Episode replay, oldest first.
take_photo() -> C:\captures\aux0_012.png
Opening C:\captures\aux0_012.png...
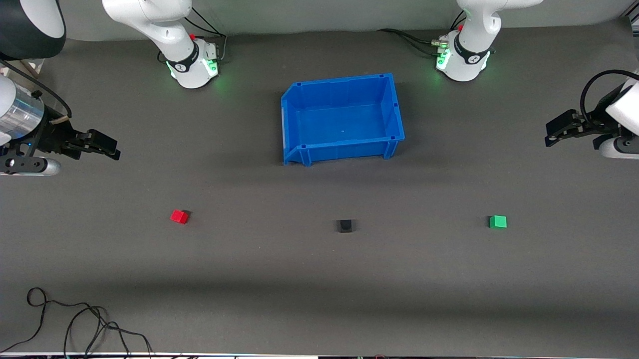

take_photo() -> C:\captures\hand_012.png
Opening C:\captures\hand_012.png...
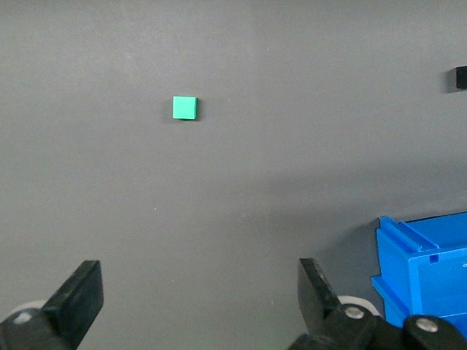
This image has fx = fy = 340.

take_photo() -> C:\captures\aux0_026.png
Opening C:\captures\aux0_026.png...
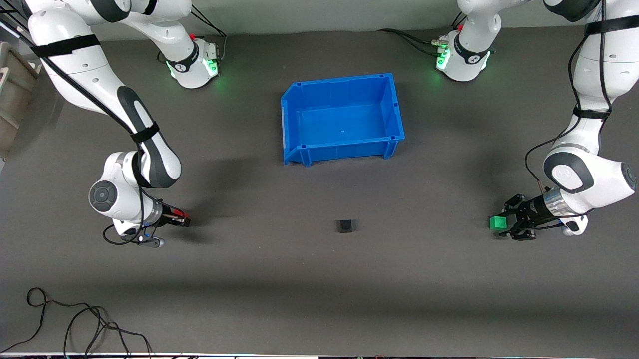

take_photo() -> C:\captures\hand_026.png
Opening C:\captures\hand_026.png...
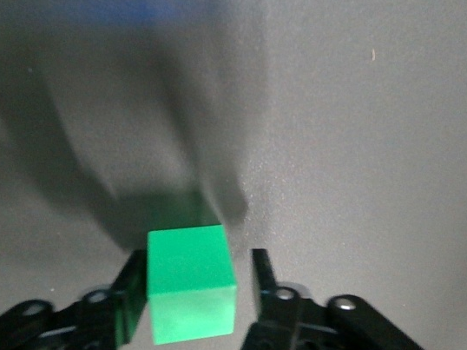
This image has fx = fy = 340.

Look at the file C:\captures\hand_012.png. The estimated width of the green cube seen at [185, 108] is four centimetres.
